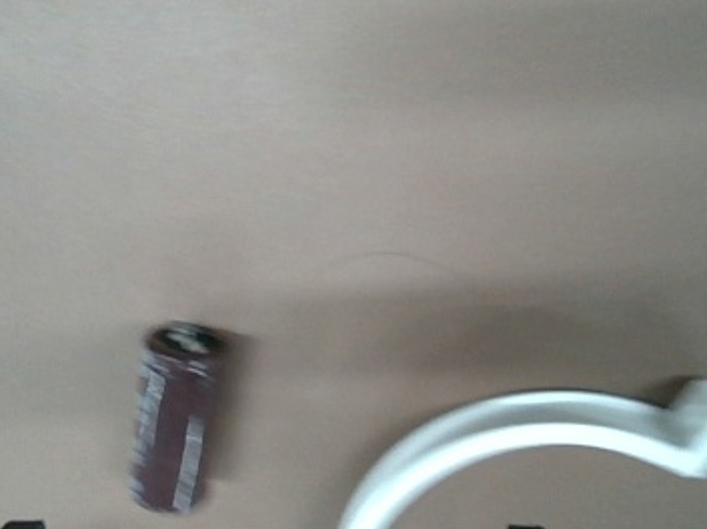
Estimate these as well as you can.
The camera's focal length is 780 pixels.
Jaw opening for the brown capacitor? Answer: Approximately 0.025 metres
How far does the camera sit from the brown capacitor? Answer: Approximately 0.261 metres
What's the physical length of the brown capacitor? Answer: Approximately 0.066 metres
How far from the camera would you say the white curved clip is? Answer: Approximately 0.251 metres
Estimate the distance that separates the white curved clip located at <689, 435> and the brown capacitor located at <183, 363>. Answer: Approximately 0.168 metres
